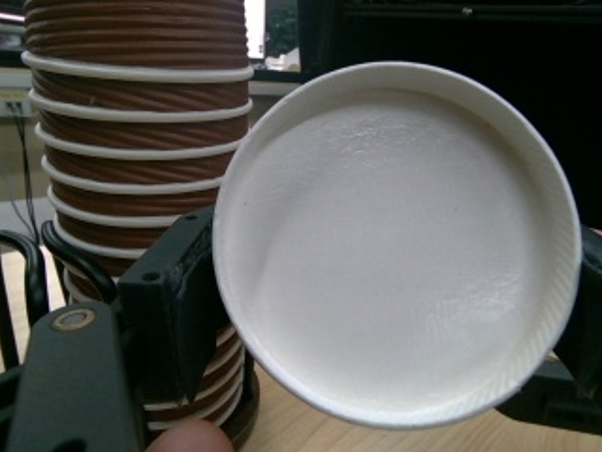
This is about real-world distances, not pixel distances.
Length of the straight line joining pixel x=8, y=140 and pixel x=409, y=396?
1525 mm
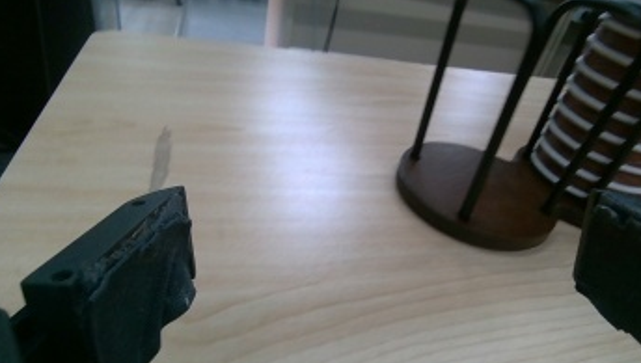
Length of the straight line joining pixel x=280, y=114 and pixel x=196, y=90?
74 mm
